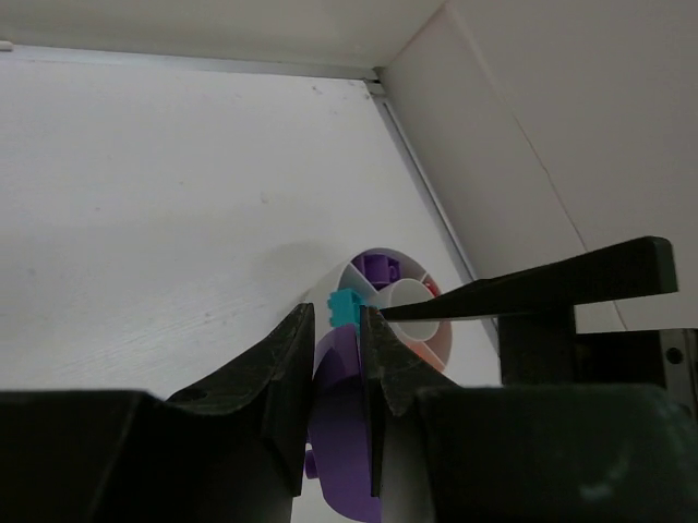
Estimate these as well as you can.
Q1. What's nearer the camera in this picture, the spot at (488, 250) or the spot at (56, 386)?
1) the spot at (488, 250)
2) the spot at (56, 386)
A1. 2

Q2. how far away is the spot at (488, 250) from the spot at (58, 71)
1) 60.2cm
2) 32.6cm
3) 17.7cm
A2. 1

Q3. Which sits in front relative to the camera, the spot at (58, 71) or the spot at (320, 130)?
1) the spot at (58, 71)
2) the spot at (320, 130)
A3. 1

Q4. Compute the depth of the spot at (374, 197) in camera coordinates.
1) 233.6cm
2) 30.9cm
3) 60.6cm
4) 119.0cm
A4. 3

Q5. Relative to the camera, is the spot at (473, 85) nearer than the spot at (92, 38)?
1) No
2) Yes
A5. 1

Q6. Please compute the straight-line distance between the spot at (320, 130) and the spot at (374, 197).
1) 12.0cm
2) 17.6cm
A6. 1

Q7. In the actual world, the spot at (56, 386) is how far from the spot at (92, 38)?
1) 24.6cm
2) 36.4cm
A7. 2

